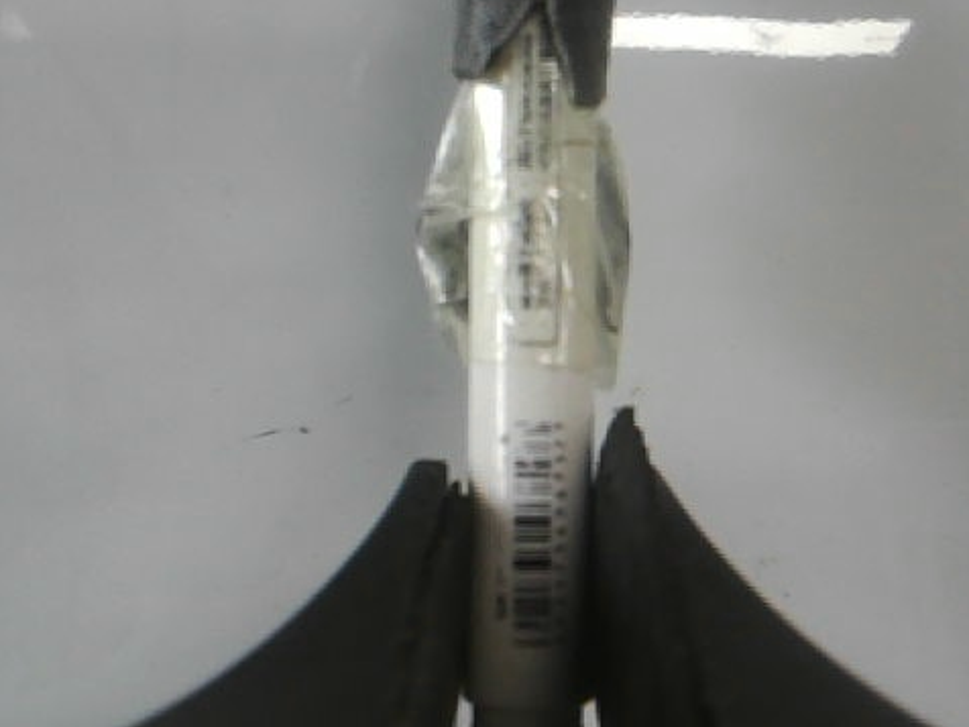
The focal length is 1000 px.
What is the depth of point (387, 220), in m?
0.171
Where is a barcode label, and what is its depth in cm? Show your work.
Location: (538, 438)
Opposite edges: (538, 422), (538, 644)
Size in the image = 644 - 422 = 222 px
Actual size ≈ 2.3 cm
Distance from the camera = focal length · actual size / size in the image = 1000 · 2.3 / 222 = 10.4 cm
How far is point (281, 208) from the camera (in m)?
0.170
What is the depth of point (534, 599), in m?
0.107
